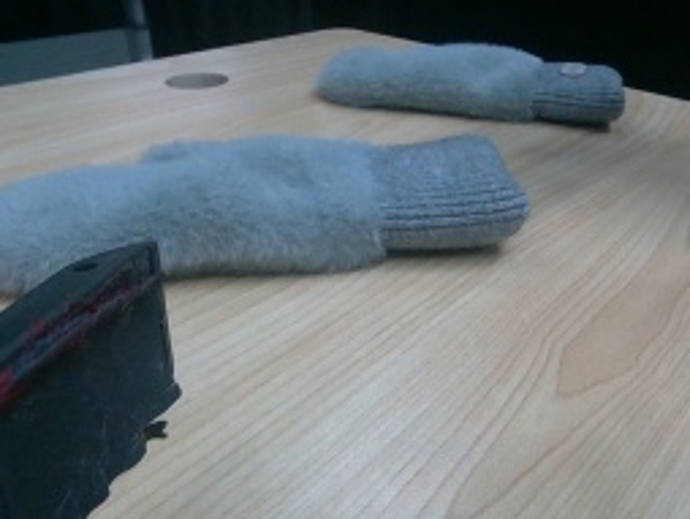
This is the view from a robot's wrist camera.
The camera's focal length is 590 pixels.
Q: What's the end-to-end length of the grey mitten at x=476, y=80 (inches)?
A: 8.2 in
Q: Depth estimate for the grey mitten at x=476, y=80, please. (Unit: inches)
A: 16.1 in
